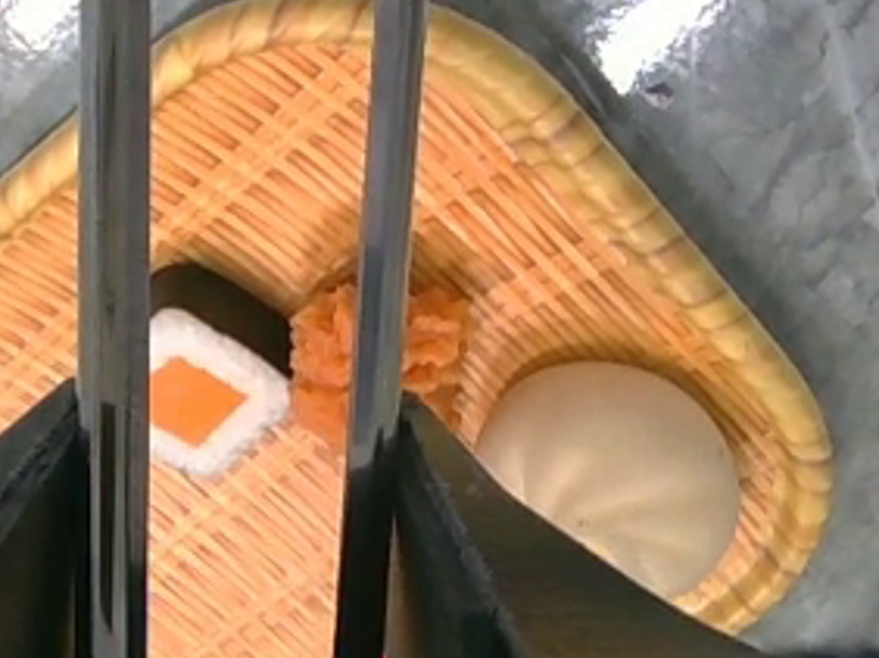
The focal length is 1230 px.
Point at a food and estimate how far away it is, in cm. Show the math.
Location: (606, 450)
Edges: (516, 386), (730, 537)
Size in pixels = √((730 - 516)² + (537 - 386)²) = 262 px
Physical size ≈ 5.5 cm
Distance = focal length · physical size / size in pixels = 1230 · 5.5 / 262 = 25.8 cm
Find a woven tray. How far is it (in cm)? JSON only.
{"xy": [537, 222], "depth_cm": 25.7}
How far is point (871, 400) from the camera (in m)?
0.287
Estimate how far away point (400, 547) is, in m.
0.113
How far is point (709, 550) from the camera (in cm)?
26.1
